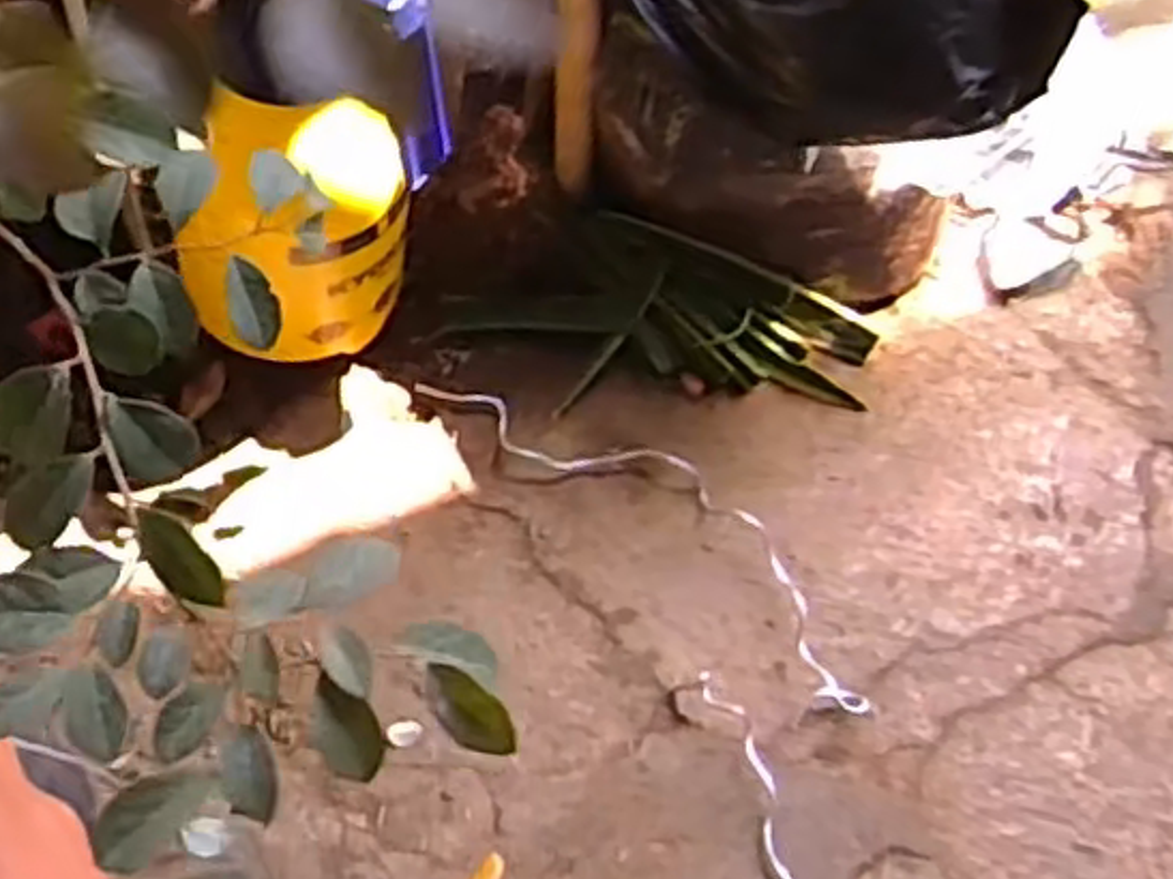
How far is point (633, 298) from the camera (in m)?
0.799
